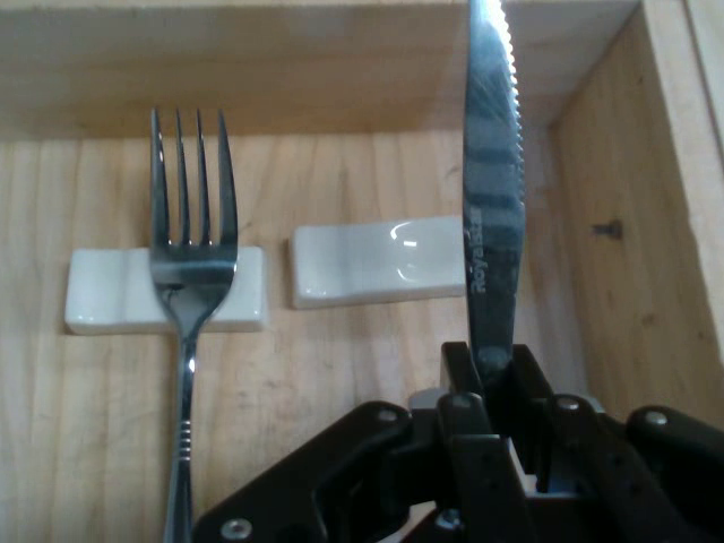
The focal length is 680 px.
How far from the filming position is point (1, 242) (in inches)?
11.42

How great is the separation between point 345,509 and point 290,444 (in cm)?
15.6

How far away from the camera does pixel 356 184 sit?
1.013ft

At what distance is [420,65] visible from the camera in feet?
0.897

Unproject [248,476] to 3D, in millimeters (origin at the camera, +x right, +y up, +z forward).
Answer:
(-45, -81, 268)

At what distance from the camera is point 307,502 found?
108mm

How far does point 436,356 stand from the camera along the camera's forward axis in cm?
28.7

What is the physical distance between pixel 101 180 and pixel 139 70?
0.059 meters

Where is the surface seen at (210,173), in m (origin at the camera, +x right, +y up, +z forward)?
(-0.066, 0.043, 0.300)

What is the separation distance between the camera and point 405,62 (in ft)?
0.890

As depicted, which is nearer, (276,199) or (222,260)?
(222,260)

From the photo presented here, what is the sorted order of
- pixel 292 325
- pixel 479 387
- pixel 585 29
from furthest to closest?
pixel 292 325
pixel 585 29
pixel 479 387

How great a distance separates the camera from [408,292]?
286 mm

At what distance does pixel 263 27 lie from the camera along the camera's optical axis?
0.814 ft

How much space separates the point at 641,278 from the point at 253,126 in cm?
17.4

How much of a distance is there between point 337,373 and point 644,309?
121mm

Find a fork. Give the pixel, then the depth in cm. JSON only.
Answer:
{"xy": [191, 272], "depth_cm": 26.9}

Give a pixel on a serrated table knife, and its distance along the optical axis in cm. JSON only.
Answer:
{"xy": [491, 181], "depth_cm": 16.5}

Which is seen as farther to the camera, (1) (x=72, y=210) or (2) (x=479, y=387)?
(1) (x=72, y=210)
